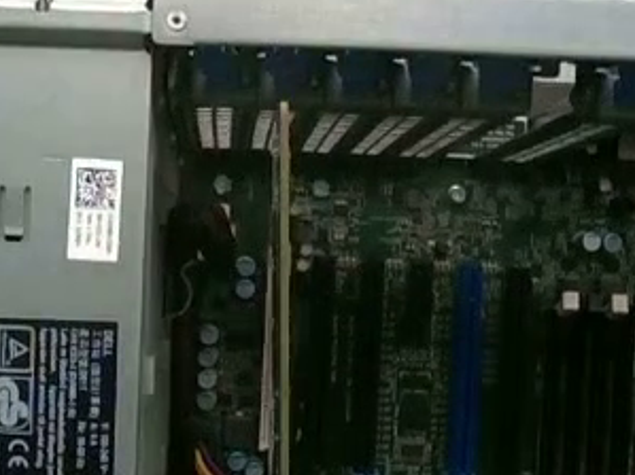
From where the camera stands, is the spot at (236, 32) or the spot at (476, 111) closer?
The spot at (236, 32).

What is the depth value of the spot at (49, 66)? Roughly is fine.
Around 21 centimeters.

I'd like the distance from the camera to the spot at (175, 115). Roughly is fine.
Approximately 27 centimeters.

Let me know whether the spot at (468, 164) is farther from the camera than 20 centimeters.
yes

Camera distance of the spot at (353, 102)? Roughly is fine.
I'd estimate 26 centimeters.

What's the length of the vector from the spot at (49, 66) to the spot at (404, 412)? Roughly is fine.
About 22 centimeters apart.

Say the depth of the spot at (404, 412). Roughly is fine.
Maybe 36 centimeters.

